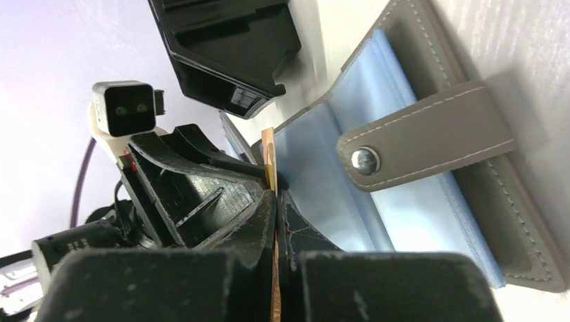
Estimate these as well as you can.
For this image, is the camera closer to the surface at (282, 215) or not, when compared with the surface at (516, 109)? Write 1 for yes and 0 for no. 0
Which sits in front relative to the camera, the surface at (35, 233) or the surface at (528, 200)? The surface at (528, 200).
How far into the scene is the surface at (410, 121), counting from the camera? 8.8 centimeters.
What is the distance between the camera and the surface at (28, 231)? 69.7 centimeters.
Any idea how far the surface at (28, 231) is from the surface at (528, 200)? 92.5 centimeters.
